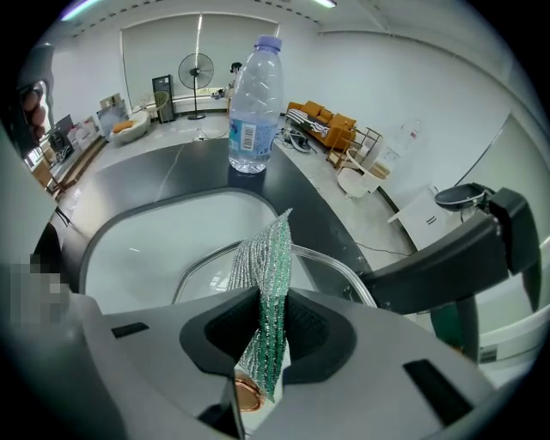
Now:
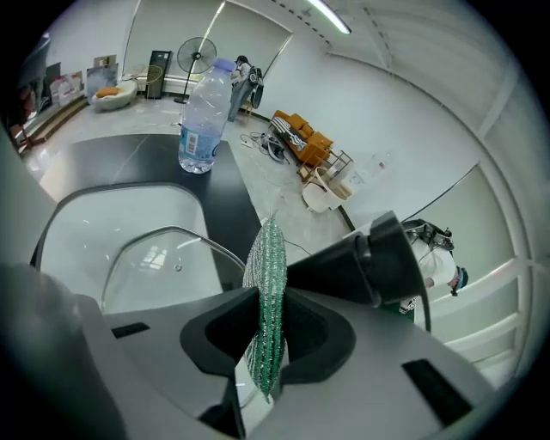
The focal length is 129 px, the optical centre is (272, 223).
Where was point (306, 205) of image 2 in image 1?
[344, 192]
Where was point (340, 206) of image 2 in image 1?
[379, 187]
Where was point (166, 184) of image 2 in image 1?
[223, 190]
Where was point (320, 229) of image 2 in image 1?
[364, 215]
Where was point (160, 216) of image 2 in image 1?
[223, 228]
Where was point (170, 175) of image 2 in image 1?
[225, 180]
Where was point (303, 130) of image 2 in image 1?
[322, 115]
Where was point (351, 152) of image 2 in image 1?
[377, 127]
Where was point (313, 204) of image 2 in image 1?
[351, 189]
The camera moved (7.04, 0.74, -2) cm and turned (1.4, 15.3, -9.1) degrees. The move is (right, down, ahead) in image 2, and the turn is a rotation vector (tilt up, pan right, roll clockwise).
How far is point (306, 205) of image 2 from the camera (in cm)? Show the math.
Same point in image 1: (344, 192)
Lens distortion: too large to triangulate
Depth by eye ≈ 180.7 cm
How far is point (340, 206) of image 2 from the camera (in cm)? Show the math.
Same point in image 1: (379, 187)
Lens distortion: too large to triangulate
Depth by eye ≈ 229.9 cm
